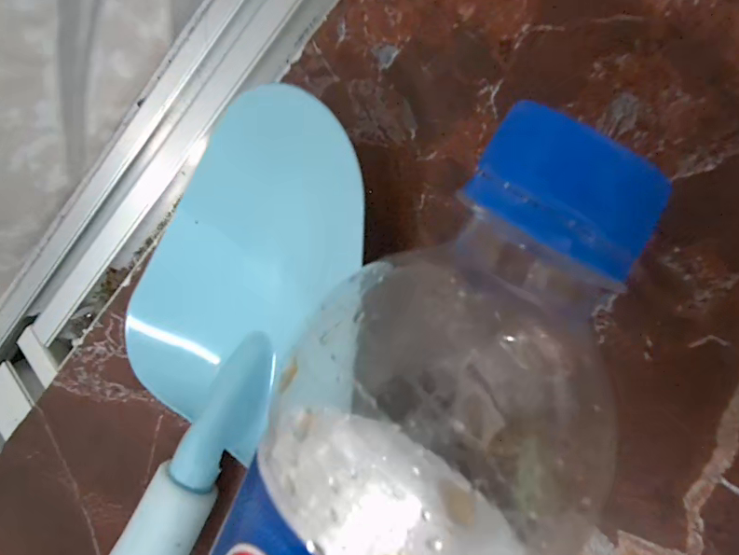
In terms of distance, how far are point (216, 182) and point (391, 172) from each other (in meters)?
0.042

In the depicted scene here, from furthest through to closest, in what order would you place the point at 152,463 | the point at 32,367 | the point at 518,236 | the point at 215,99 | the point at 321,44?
the point at 32,367 → the point at 215,99 → the point at 152,463 → the point at 321,44 → the point at 518,236

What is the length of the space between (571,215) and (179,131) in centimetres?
17.3

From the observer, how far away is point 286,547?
0.324 ft

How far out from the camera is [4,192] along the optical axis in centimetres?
24.1

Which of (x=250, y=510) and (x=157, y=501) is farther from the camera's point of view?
(x=157, y=501)

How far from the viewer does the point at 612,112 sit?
13.2cm

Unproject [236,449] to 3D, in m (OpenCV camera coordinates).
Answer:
(-0.035, 0.042, 0.164)

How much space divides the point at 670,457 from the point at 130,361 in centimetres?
13.8

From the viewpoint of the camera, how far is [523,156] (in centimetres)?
10.0

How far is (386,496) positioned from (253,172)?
0.261 ft

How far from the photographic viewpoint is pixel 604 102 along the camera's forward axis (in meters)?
0.133

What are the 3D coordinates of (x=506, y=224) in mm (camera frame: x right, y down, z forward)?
(23, -8, 103)

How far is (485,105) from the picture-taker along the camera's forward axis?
14.3 centimetres

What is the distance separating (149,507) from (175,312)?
0.048 m

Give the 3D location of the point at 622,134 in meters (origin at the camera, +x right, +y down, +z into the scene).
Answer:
(0.053, -0.028, 0.131)

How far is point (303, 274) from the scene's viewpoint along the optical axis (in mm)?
148

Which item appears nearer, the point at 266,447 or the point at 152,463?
the point at 266,447

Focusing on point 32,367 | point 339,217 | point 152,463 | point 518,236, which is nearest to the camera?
point 518,236

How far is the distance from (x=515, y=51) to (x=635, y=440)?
8.3cm

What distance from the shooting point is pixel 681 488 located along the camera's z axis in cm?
12.7

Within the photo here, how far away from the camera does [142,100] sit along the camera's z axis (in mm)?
247

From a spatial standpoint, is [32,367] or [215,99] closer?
[215,99]
